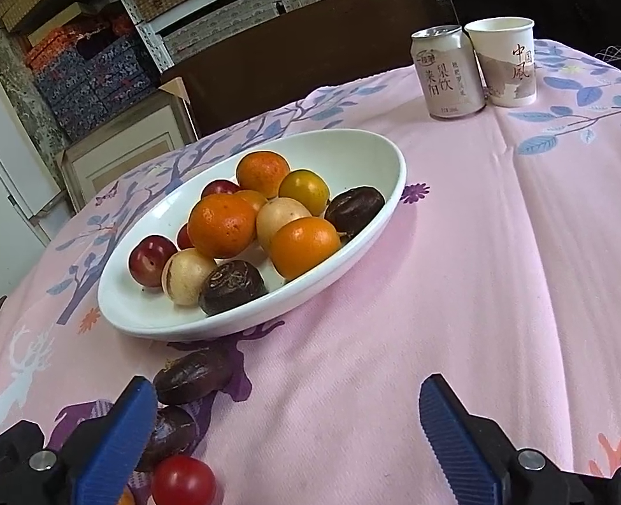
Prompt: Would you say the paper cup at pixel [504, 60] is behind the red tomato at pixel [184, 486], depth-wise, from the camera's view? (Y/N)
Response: Y

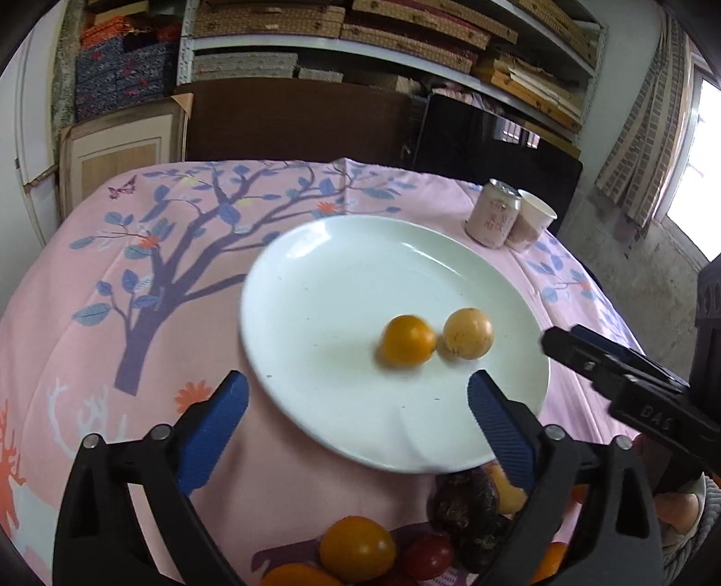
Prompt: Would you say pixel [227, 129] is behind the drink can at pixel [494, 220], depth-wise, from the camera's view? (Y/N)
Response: Y

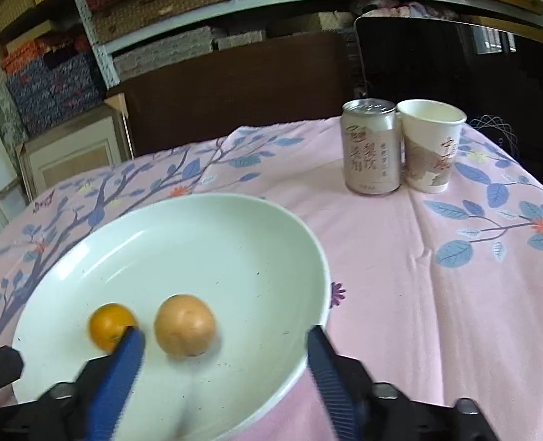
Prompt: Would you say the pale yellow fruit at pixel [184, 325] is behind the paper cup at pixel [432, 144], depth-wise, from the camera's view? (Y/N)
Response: N

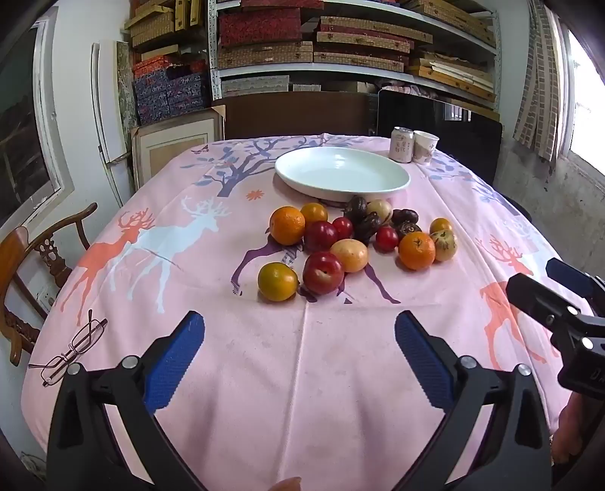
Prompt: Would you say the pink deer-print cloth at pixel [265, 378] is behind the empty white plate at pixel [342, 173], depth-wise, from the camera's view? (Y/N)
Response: N

